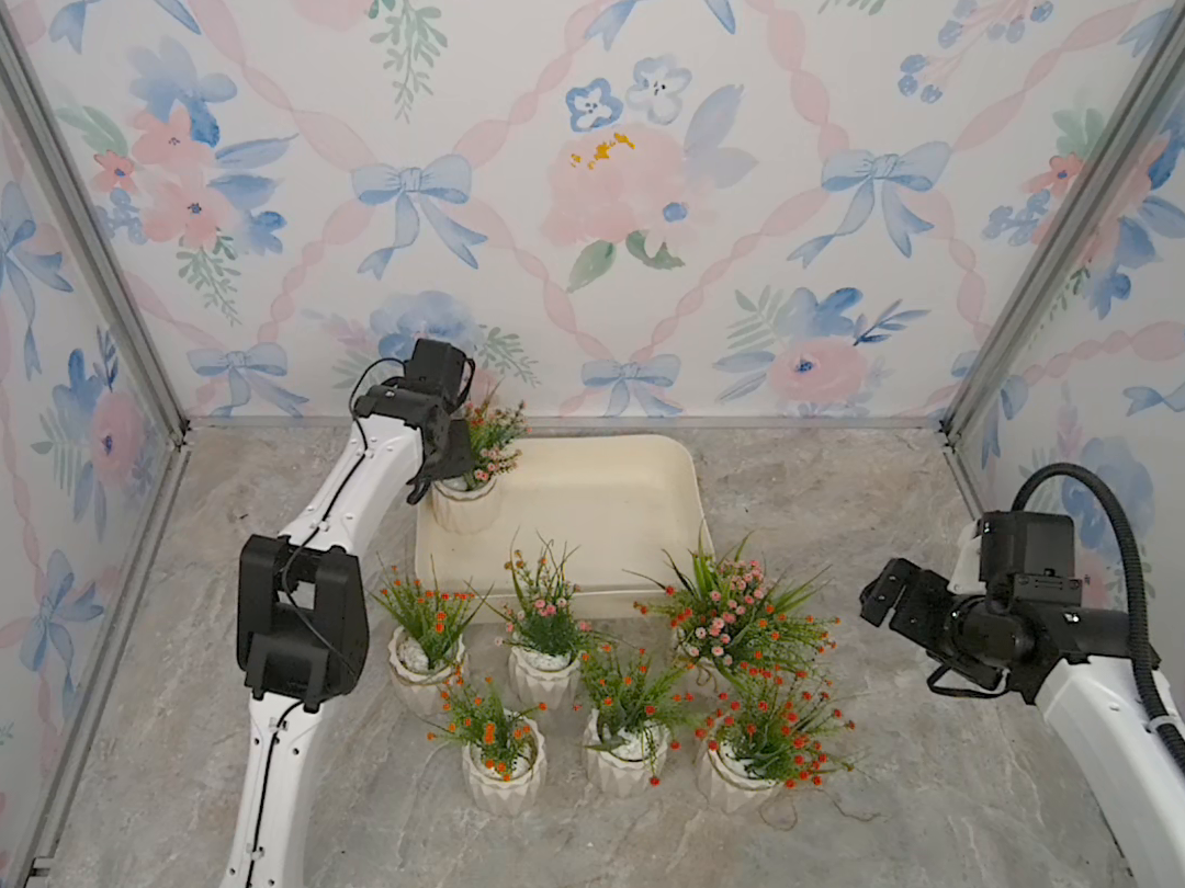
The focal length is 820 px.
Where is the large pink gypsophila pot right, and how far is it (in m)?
(726, 615), 0.851 m
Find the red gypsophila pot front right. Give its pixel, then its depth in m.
(772, 729), 0.775 m
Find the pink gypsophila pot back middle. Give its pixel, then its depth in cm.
(542, 629), 88.4 cm
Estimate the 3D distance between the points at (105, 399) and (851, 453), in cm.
105.0
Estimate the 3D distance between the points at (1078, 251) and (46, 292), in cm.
123.9
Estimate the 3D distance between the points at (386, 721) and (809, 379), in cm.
77.5
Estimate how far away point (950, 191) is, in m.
0.99
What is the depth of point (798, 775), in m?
0.75
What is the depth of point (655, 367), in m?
1.20
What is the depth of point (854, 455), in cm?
120.6
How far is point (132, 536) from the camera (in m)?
1.17
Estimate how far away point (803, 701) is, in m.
0.79
